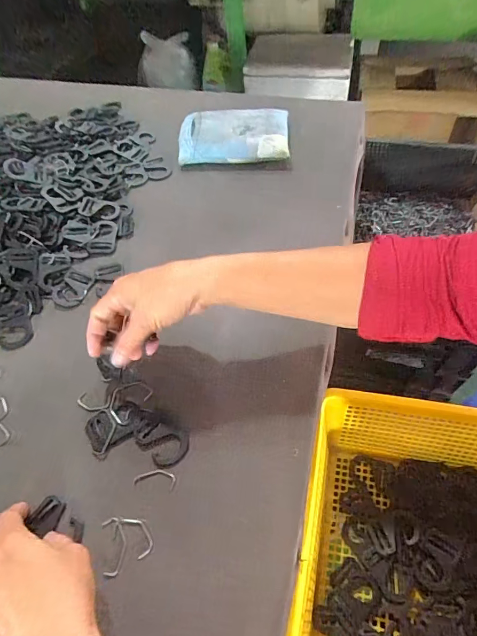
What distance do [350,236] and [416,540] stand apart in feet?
1.148

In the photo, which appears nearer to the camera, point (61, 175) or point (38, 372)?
point (38, 372)

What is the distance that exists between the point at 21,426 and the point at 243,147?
1.477 ft

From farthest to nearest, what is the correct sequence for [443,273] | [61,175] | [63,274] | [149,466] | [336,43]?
[336,43], [61,175], [63,274], [149,466], [443,273]

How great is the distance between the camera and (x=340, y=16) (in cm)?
184.9

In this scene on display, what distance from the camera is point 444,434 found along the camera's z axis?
0.410m

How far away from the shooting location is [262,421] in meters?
0.370

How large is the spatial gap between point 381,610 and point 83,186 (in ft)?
2.009

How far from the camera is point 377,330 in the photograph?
13.78 inches

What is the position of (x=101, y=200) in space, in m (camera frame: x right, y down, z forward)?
(-0.187, -0.161, 0.558)

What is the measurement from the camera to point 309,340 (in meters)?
0.415

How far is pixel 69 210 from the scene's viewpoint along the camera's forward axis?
1.780 ft

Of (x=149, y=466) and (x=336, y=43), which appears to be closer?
(x=149, y=466)

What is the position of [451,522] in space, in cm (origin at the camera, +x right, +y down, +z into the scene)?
(22.0, 21.1, 39.7)

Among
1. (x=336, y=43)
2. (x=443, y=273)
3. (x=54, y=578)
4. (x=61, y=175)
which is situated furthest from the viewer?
(x=336, y=43)

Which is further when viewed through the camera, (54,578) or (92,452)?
(92,452)

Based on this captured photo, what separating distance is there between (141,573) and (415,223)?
60.9 cm

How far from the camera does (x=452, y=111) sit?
4.905ft

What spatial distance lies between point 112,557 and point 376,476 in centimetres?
28.7

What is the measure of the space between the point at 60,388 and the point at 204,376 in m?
0.148

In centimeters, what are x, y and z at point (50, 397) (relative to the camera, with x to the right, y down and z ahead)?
(-18.8, 8.0, 40.9)

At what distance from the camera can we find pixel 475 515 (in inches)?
15.66

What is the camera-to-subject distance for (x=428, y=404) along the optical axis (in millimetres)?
385
